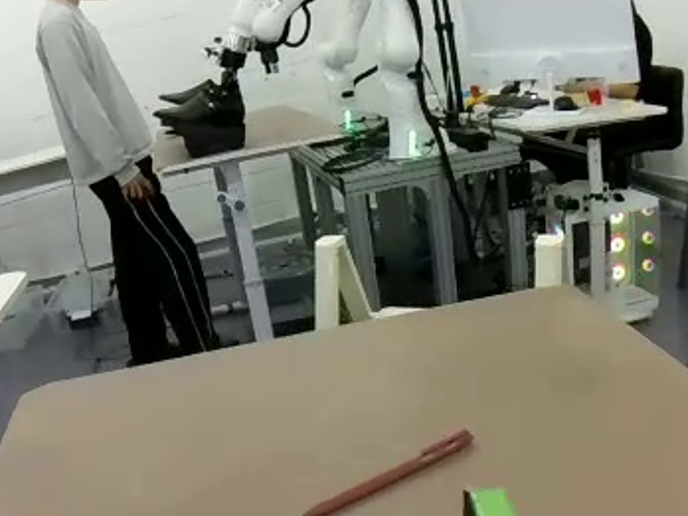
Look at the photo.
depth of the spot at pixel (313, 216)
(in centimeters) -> ~330.9 cm.
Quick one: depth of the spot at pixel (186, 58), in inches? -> ~152.1 in.
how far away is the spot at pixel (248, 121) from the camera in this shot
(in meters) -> ~2.587 m.
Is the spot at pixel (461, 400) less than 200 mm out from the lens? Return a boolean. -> False
